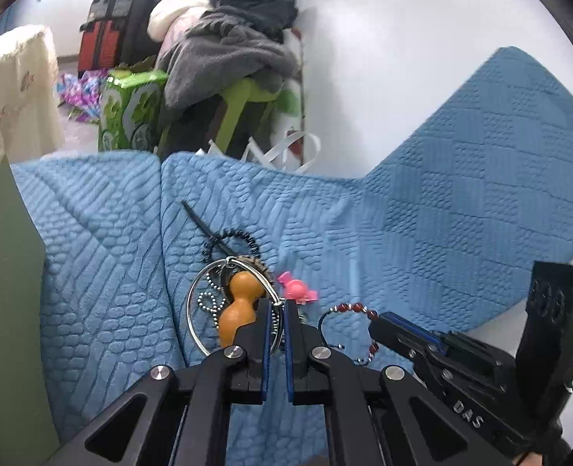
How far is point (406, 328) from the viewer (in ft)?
0.45

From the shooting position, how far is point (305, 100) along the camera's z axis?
2.374ft

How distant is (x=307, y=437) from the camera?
5.90 inches

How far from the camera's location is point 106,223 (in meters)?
0.17

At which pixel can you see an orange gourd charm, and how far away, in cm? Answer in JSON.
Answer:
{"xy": [239, 305], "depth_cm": 17.1}

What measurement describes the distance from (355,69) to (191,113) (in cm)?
50.8

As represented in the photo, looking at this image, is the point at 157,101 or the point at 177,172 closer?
the point at 177,172

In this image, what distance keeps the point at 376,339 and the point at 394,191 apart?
321 millimetres

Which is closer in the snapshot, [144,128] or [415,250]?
[415,250]

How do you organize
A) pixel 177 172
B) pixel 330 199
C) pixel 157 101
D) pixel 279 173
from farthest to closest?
pixel 157 101 > pixel 330 199 > pixel 279 173 > pixel 177 172

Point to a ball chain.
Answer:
[208,305]

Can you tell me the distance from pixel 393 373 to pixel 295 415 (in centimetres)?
15.0

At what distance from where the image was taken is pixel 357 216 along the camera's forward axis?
16.05 inches

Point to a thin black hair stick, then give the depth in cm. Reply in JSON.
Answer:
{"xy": [201, 225], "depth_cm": 22.0}

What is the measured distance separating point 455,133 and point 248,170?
0.35m

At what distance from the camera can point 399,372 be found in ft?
0.20

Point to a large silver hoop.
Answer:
(193,316)

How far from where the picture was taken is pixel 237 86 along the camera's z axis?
489 mm

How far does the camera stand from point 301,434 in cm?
15.0

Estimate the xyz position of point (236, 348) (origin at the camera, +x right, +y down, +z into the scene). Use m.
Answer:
(-0.018, 0.041, 0.077)

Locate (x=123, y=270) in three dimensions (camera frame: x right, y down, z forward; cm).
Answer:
(-13.4, 2.9, 16.3)
